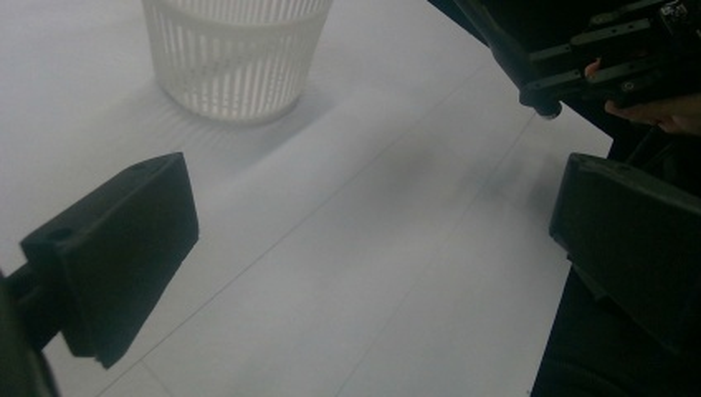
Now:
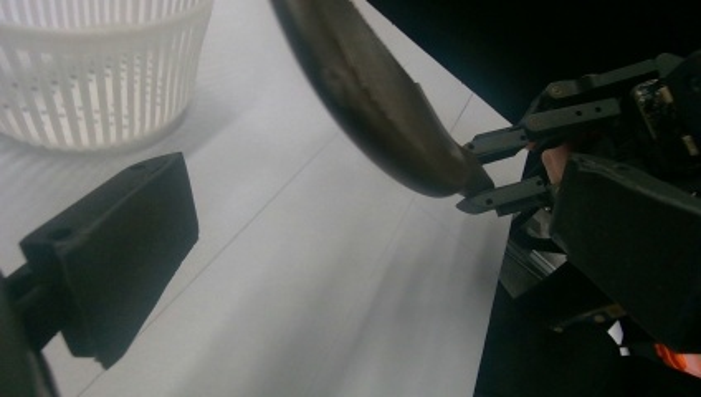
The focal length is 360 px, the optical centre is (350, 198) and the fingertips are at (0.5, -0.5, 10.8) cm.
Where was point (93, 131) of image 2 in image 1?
[231, 107]
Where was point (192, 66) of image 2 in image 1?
[304, 65]
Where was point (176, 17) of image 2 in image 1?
[295, 20]
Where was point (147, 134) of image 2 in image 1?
[267, 114]
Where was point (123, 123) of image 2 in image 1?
[252, 104]
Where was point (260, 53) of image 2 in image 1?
[355, 58]
